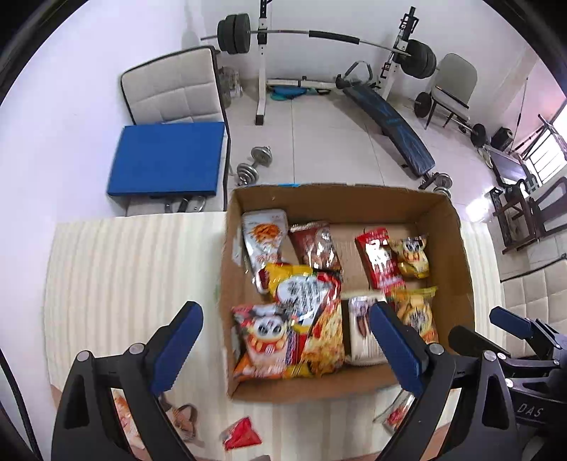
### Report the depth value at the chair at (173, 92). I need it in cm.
57.8cm

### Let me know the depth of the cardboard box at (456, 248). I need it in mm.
255mm

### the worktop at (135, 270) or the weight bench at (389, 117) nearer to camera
the worktop

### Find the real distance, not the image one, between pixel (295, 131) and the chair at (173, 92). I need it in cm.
95.0cm

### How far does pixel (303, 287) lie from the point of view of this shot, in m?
0.289m

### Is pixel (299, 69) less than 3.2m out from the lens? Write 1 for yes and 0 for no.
1

